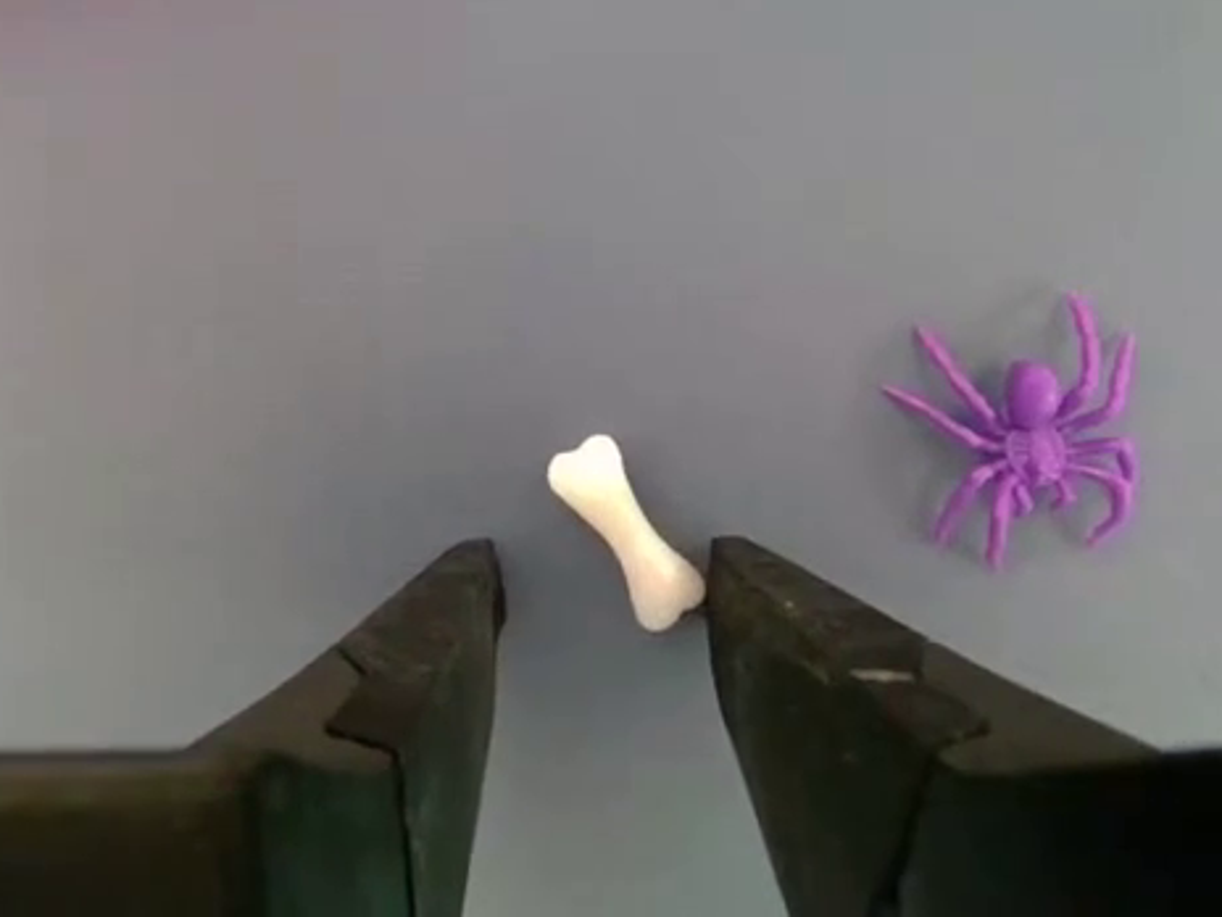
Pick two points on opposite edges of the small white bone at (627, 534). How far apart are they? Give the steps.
Real size: about 2.5 cm
Endpoints: (573, 450), (679, 614)
Size in the image = sqrt((679 - 573)^2 + (614 - 450)^2) = 195 px
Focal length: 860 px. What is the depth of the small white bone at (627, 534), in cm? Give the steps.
Distance = focal length * real size / size in the image = 860 * 2.5 / 195 = 11.0 cm
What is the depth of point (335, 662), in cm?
7.2
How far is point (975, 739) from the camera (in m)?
0.060
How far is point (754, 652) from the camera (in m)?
0.089
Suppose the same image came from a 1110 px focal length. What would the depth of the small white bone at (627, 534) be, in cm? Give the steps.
Distance = focal length * real size / size in the image = 1110 * 2.5 / 195 = 14.2 cm
